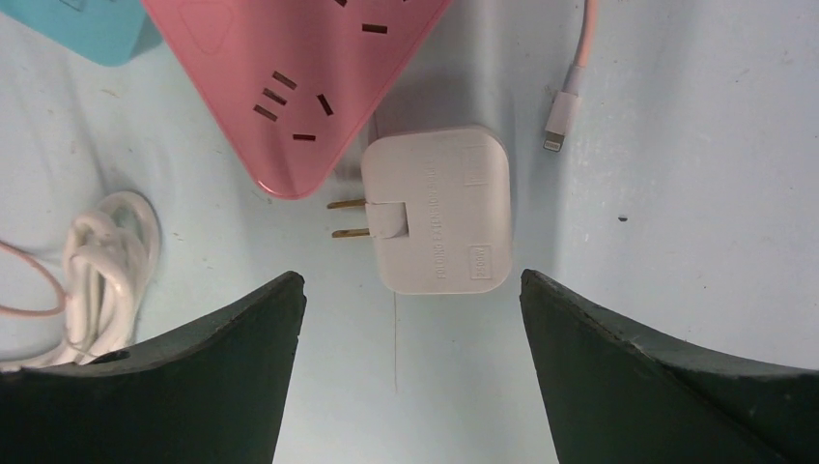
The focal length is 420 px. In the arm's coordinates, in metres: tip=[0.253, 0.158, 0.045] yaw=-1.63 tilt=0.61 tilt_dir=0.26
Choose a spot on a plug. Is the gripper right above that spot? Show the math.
Plug: at (439, 208)
Going straight down, the gripper lands at: (421, 263)
Gap right in the picture ≈ 0.007 m
Gap up in the picture ≈ 0.023 m
Picture right, in the arm's axes = (cos(yaw), sin(yaw)) = (cos(-1.63), sin(-1.63)) = (-0.059, -0.998)
Picture up, in the arm's axes = (-sin(yaw), cos(yaw)) = (0.998, -0.059)
Move = gap right × picture right + gap up × picture up = 0.007 × (-0.059, -0.998) + 0.023 × (0.998, -0.059) = (0.023, -0.008) m
New position = tip + move = (0.253, 0.158) + (0.023, -0.008) = (0.276, 0.150) m
Length of the move = √(0.023² + (-0.008)²) = 0.024 m
Lined up (within 0.02 m)? 0.024 ≥ 0.02, so no
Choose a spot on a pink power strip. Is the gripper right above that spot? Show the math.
Pink power strip: at (290, 77)
Going straight down, the gripper lands at: (421, 263)
Gap right in the picture ≈ -0.036 m
Gap up in the picture ≈ 0.069 m
Picture right, in the arm's axes = (cos(yaw), sin(yaw)) = (cos(-1.63), sin(-1.63)) = (-0.059, -0.998)
Picture up, in the arm's axes = (-sin(yaw), cos(yaw)) = (0.998, -0.059)
Move = gap right × picture right + gap up × picture up = -0.036 × (-0.059, -0.998) + 0.069 × (0.998, -0.059) = (0.071, 0.032) m
New position = tip + move = (0.253, 0.158) + (0.071, 0.032) = (0.324, 0.190) m
Length of the move = √(0.071² + 0.032²) = 0.078 m
Lined up (within 0.02 m)? 0.078 ≥ 0.02, so no
